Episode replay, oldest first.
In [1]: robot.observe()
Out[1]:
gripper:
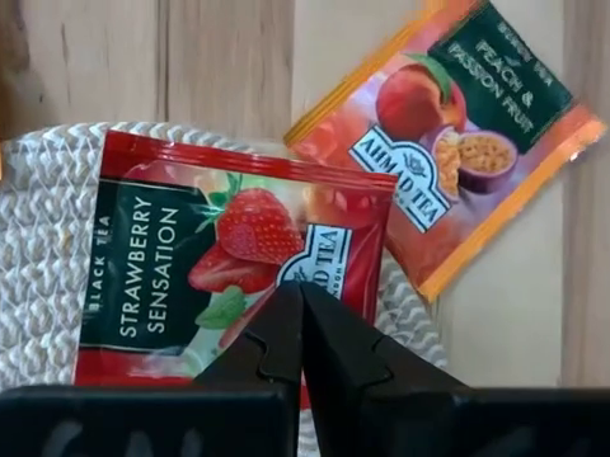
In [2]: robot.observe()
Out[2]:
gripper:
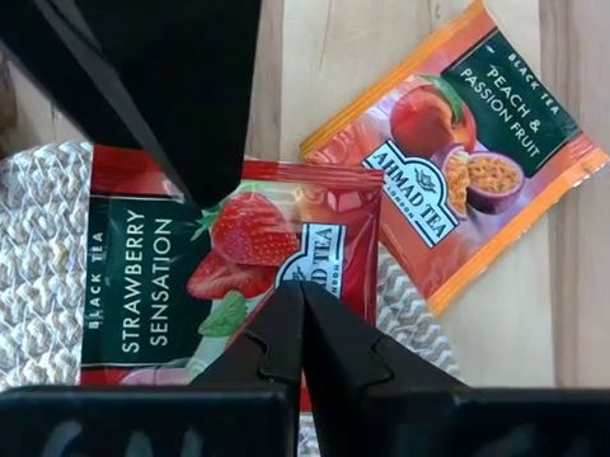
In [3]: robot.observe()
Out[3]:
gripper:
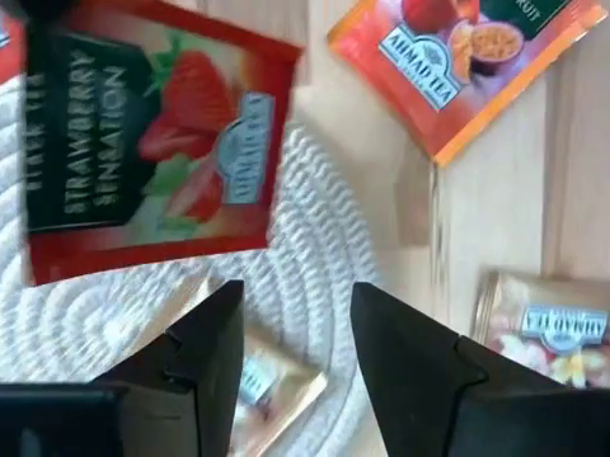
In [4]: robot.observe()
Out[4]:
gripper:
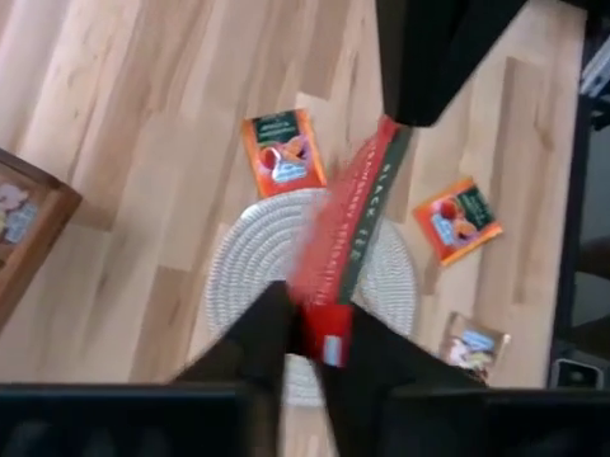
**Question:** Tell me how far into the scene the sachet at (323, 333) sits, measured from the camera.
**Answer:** Around 86 mm

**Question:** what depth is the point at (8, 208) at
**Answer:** Around 289 mm

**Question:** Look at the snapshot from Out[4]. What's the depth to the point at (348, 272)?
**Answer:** Around 91 mm

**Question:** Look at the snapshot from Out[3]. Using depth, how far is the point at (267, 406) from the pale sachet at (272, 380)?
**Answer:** Around 11 mm

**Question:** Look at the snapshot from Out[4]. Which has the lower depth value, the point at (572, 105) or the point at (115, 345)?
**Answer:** The point at (115, 345)

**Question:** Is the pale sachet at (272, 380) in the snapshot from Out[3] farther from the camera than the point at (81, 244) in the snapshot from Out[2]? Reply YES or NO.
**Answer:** YES

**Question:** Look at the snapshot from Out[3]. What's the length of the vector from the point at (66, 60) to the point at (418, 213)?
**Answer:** Around 128 mm

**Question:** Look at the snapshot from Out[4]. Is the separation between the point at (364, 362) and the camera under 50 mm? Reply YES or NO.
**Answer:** NO

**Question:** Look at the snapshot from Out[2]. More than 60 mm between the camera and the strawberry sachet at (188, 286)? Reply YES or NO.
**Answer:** YES

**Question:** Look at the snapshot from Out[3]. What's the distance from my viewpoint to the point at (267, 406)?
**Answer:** Around 152 mm

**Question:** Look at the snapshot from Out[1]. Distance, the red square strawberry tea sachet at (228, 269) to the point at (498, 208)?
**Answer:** Around 74 mm

